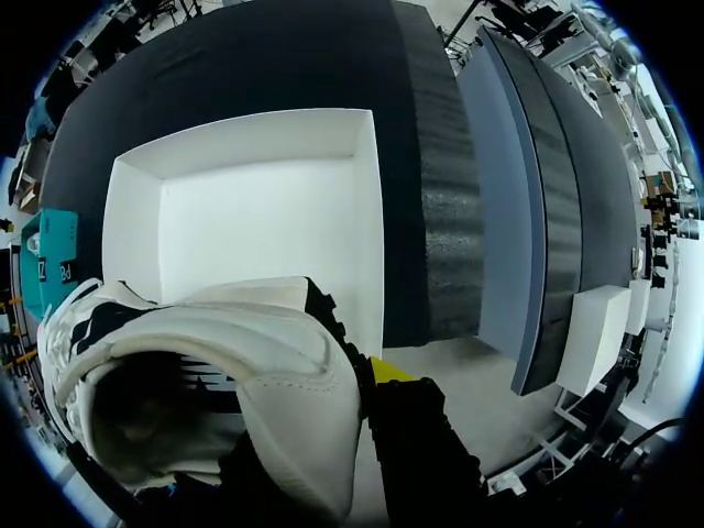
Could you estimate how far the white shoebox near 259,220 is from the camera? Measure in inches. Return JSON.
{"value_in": 13.4}
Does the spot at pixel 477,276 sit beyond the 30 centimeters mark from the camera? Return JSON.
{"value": true}
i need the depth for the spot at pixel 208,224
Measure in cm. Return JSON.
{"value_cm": 33.1}
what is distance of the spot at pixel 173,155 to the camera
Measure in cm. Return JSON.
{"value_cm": 23.9}
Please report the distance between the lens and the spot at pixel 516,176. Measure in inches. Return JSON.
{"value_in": 19.5}
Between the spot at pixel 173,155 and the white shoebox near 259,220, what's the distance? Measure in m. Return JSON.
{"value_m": 0.182}
